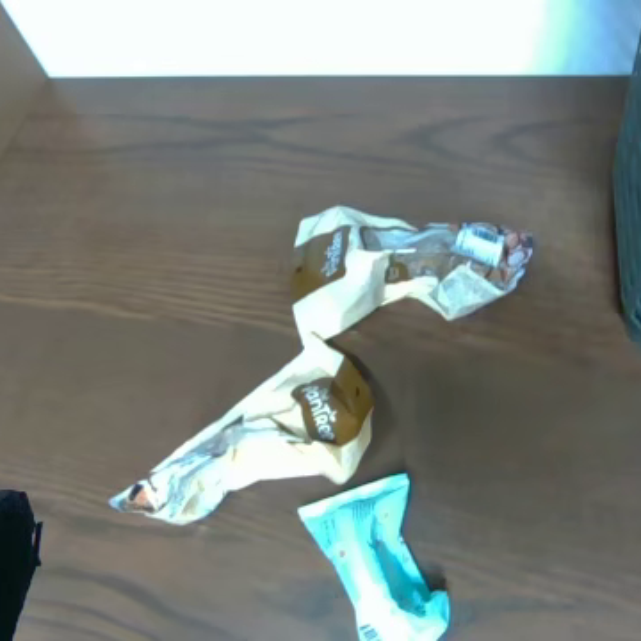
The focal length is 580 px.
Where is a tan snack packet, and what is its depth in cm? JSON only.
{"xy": [373, 260], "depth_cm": 49.3}
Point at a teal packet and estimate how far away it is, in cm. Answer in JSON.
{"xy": [353, 522], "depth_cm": 40.4}
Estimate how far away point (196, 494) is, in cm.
43.4
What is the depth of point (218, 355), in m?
0.54
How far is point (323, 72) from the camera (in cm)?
69.9
